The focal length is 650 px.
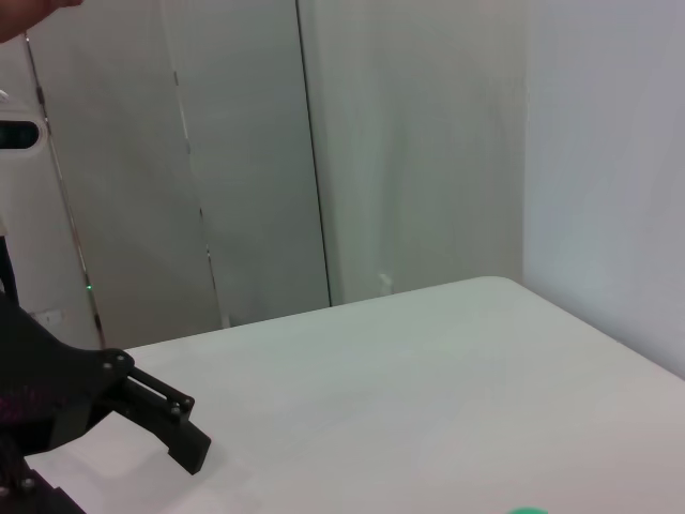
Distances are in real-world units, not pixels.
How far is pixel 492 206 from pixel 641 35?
0.380m

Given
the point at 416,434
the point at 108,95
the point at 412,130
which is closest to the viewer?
the point at 416,434

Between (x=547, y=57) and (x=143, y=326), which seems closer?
(x=547, y=57)

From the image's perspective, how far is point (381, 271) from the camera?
134.2 centimetres

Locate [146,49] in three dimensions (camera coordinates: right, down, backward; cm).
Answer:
(-47.4, -48.8, -152.4)

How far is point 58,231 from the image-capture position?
64.60 inches

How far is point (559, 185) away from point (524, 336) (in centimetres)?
16.6

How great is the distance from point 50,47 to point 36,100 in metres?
0.126

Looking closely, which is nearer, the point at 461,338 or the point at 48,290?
the point at 461,338

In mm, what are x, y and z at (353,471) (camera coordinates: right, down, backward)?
(3, 154, -473)

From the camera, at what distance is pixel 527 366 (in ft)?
1.972

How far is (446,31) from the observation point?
0.931 meters

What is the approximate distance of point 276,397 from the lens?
22.62 inches

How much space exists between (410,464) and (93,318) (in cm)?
145.8

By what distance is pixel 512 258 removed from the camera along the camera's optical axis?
876 millimetres

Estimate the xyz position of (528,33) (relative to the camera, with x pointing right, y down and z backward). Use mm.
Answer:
(188, -237, -687)

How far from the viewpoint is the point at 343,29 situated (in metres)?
1.297

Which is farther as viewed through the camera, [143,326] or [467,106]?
[143,326]

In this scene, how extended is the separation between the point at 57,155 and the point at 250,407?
1246mm

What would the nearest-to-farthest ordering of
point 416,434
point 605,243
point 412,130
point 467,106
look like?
point 416,434, point 605,243, point 467,106, point 412,130

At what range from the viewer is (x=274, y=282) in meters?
1.738

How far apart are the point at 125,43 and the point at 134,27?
4.2cm

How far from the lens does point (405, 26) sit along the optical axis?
1.051 m
